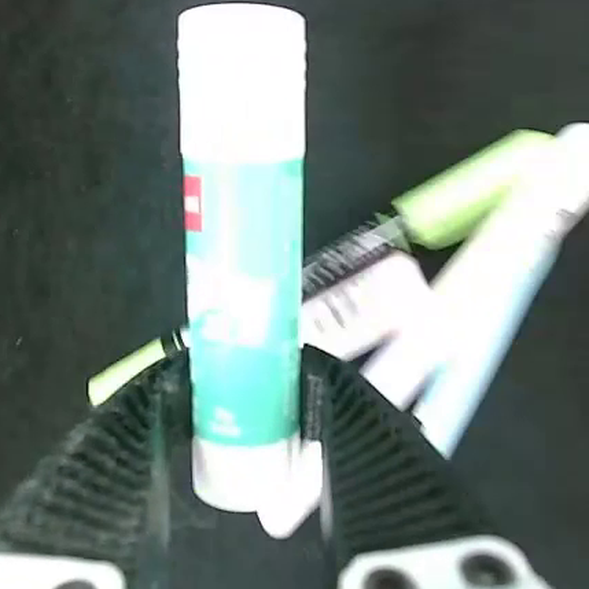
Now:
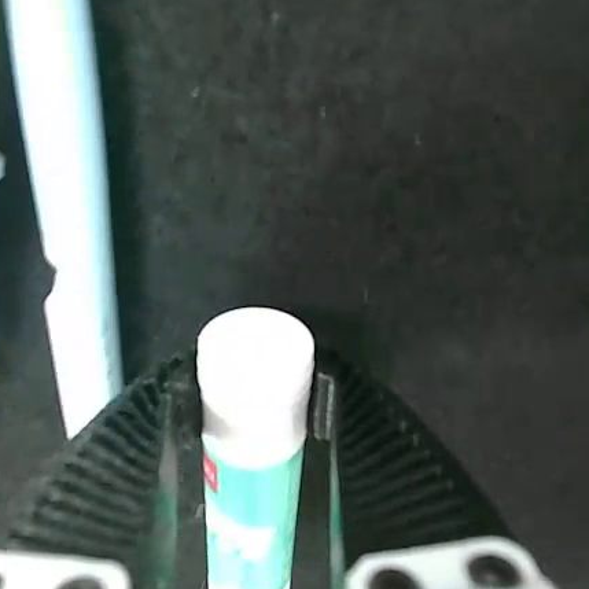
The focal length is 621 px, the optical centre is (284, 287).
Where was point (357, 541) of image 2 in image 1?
on the gripper
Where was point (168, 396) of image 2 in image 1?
on the gripper
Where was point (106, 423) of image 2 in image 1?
on the gripper
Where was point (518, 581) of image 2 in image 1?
on the gripper
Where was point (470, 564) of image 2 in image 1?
on the gripper
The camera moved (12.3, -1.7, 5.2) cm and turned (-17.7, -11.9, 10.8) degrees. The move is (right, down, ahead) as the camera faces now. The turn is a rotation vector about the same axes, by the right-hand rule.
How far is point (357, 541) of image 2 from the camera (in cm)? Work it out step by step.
Match in image 1: it moves with the camera, so can't triangulate
Estimated depth ≈ 8.4 cm
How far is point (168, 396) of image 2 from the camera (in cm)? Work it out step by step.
Match in image 1: it moves with the camera, so can't triangulate
Estimated depth ≈ 11.3 cm
